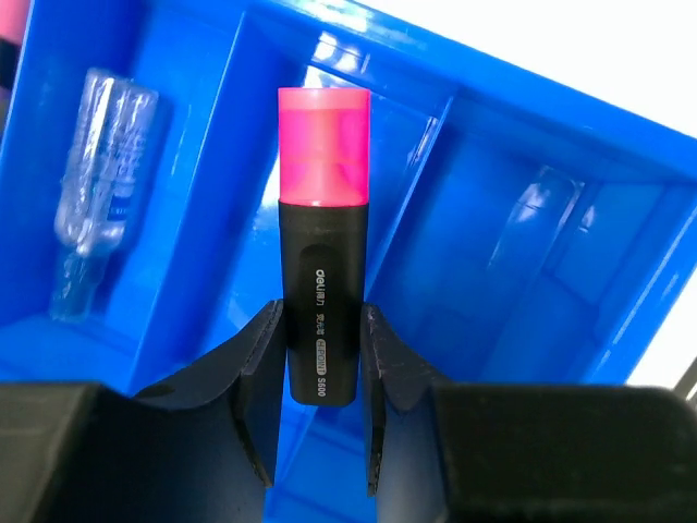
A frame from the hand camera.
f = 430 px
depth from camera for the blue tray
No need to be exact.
The blue tray is at a depth of 219mm.
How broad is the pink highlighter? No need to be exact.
In reality, the pink highlighter is 25mm wide.
